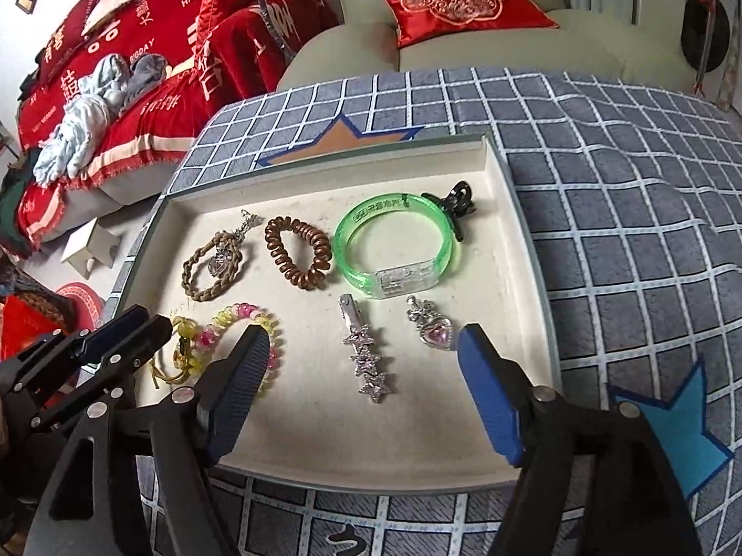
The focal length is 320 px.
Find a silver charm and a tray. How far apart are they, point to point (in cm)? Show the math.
Silver charm: at (433, 325), depth: about 17.3 cm
Tray: at (313, 432), depth: about 15.5 cm
Offset across the image: about 8.8 cm
Depth offset = 17.3 - 15.5 = 1.8 cm
Straight-line distance = sqrt(offset across the image^2 + depth offset^2) = sqrt(8.8^2 + 1.8^2) = 9.0 cm
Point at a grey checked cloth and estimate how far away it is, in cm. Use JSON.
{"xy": [599, 198], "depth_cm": 19.2}
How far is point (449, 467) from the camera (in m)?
0.13
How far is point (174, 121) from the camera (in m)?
0.84
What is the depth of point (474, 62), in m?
0.53
